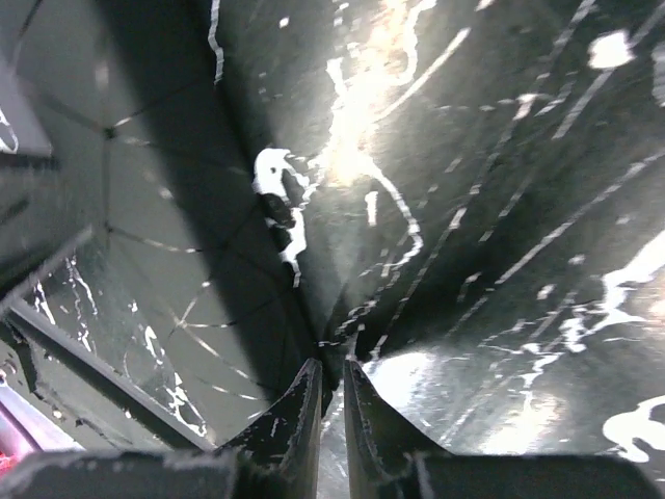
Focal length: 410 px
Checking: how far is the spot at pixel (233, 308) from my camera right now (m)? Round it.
Approximately 0.13 meters
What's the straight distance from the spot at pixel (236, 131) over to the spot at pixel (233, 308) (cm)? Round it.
Approximately 6 centimeters
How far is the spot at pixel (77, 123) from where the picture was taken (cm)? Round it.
Approximately 12 centimeters
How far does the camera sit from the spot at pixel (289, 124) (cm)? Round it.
Approximately 12 centimeters
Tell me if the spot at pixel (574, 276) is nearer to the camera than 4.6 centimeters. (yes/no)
No
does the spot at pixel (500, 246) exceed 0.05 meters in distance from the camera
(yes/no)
Yes
